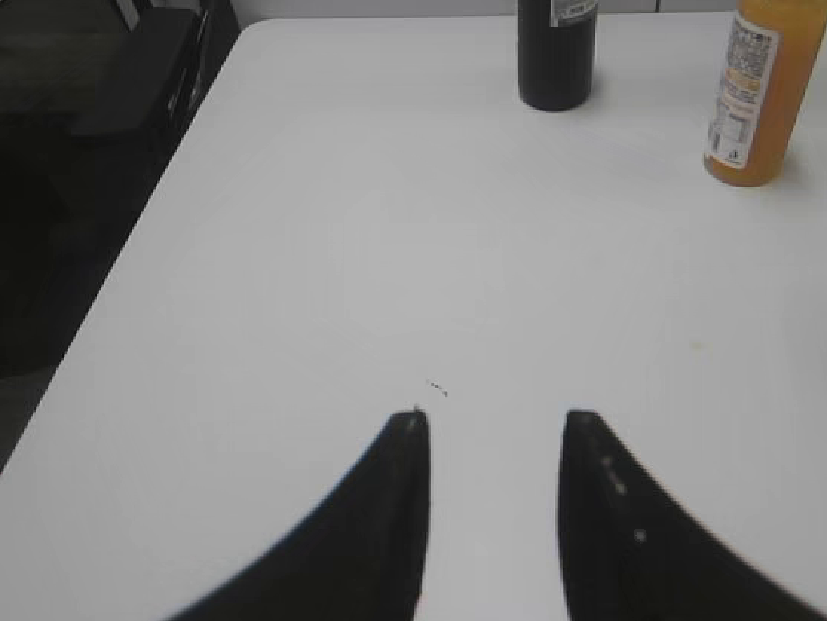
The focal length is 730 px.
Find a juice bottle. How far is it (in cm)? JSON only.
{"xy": [787, 3], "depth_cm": 40.9}
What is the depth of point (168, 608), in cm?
33.7
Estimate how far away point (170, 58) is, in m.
0.688
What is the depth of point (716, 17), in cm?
66.1
